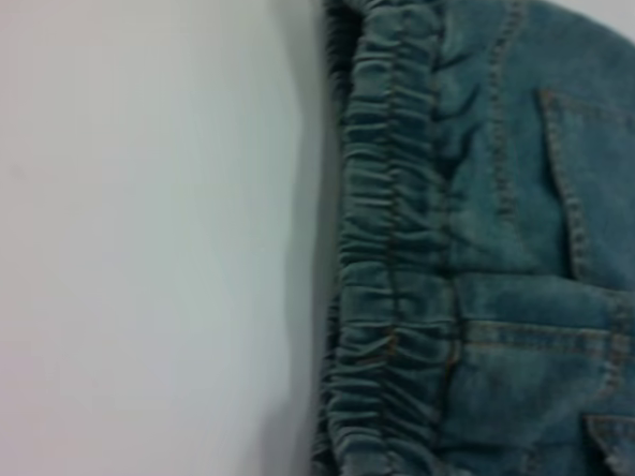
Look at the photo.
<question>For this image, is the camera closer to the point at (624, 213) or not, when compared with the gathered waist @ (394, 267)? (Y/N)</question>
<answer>N.</answer>
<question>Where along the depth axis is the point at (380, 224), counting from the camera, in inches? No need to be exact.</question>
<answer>10</answer>
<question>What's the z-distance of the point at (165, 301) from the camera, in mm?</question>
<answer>202</answer>
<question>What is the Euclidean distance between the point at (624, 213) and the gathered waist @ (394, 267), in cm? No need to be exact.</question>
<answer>16</answer>
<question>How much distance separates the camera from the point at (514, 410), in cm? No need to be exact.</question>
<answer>24</answer>
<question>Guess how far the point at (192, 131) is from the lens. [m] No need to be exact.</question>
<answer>0.22</answer>
